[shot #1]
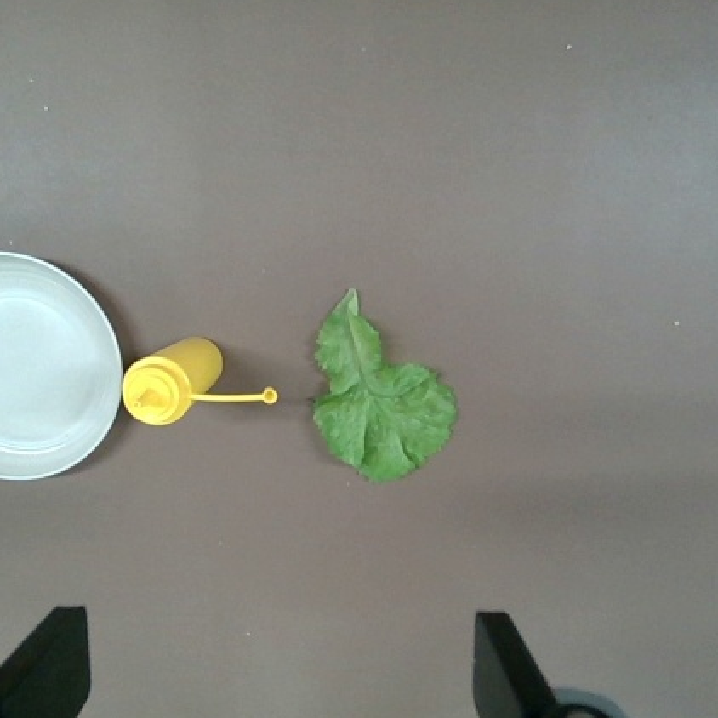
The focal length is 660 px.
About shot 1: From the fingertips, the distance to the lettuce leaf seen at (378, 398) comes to 42 centimetres.
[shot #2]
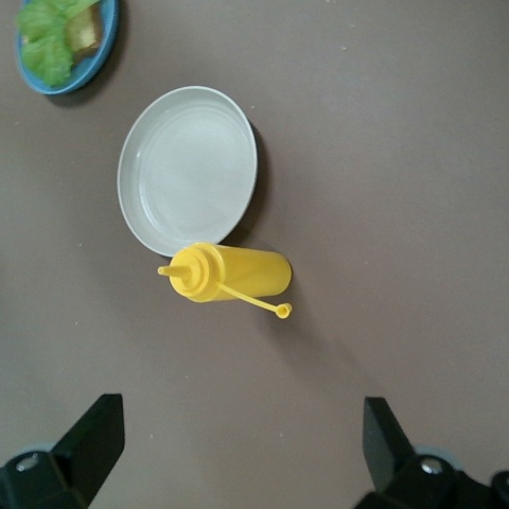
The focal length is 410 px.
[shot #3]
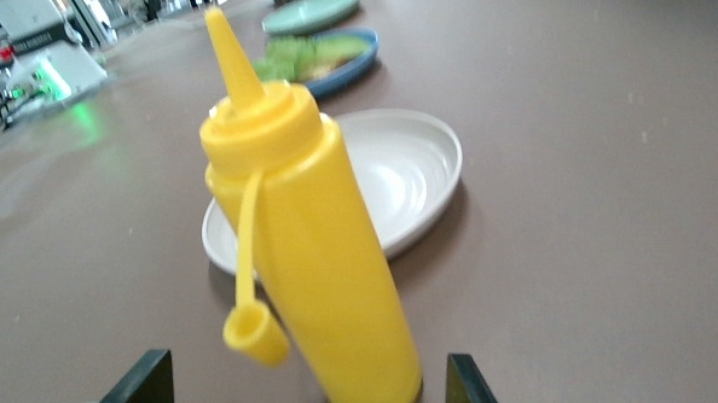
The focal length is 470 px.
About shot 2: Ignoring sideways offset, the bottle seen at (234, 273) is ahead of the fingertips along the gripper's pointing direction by 17 centimetres.
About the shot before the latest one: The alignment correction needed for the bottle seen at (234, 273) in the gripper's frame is 2 centimetres left and 3 centimetres up.
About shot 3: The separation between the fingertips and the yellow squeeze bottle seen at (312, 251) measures 4 centimetres.
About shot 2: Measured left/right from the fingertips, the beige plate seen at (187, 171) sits 9 centimetres left.
